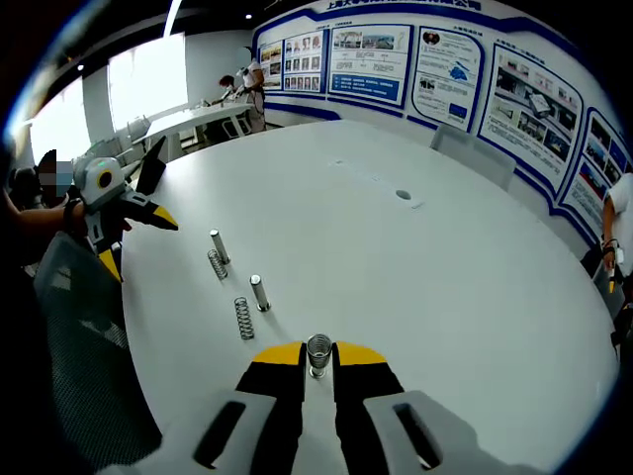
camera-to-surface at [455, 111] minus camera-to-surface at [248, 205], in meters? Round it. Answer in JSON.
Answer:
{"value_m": 0.93}
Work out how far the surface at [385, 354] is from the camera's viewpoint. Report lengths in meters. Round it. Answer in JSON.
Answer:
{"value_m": 0.20}
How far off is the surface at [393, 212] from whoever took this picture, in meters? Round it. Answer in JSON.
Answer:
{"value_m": 0.40}
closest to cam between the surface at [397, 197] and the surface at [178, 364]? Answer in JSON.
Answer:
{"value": "surface at [178, 364]"}
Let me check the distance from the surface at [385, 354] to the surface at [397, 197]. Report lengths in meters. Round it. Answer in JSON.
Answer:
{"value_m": 0.35}
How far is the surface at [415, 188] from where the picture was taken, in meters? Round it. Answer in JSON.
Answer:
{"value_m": 0.48}
